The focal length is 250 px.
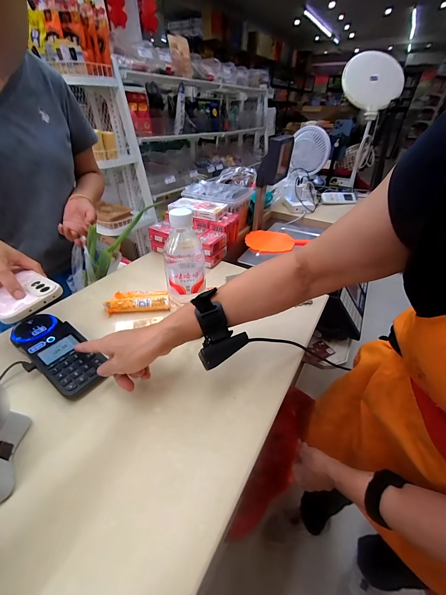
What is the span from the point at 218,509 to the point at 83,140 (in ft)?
2.890

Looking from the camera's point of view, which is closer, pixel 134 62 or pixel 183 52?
pixel 134 62

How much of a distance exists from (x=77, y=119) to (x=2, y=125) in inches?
7.79

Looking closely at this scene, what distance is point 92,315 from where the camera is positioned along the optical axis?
0.505m

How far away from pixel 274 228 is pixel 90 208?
2.042ft

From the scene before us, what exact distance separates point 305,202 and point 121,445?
3.226 feet

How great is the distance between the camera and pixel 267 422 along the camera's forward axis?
0.341 metres

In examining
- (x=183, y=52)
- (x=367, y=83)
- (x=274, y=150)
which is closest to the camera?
(x=274, y=150)

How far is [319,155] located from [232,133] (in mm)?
1464

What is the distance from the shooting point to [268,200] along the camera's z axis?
3.054ft

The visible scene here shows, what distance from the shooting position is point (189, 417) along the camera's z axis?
13.49 inches

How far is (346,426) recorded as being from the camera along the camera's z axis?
50.5 cm

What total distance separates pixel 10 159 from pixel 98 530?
2.221 ft

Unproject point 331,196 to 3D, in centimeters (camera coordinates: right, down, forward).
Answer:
(46.2, -42.6, 105.2)

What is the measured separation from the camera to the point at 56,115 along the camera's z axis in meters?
0.595

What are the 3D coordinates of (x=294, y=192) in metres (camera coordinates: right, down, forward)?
(0.283, -0.413, 0.981)

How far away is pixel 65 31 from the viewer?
1091 millimetres

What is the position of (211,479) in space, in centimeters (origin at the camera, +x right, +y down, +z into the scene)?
(-1.3, 21.3, 29.0)

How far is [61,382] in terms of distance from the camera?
356 millimetres

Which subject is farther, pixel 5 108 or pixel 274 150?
pixel 274 150

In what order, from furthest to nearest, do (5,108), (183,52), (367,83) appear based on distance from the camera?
(183,52) > (367,83) > (5,108)

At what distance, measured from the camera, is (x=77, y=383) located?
1.172 feet

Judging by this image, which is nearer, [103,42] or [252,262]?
[252,262]
